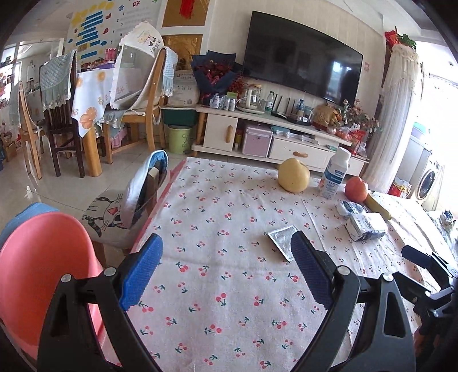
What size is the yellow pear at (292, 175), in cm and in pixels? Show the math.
True size ≈ 7.4 cm
Edges: (284, 189), (302, 162)
Apparent size = sqrt((302 - 284)^2 + (189 - 162)^2) = 32 px
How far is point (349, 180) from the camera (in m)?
0.42
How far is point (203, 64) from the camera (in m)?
1.15
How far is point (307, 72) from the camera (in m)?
1.24
